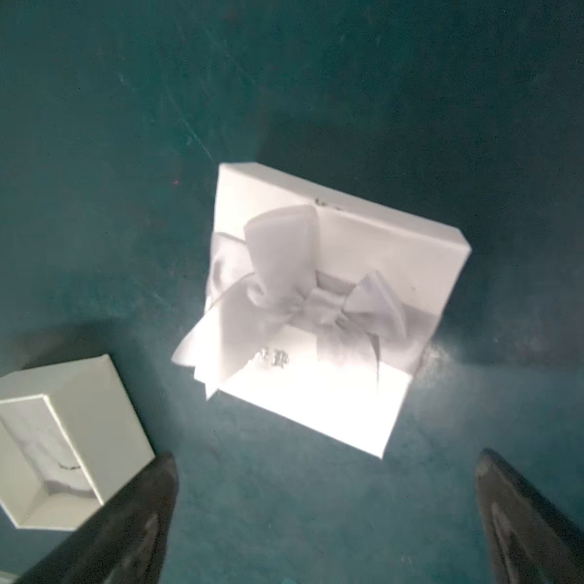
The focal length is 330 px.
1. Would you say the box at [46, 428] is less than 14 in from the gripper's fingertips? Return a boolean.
True
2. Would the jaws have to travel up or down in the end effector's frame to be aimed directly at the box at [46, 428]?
Down
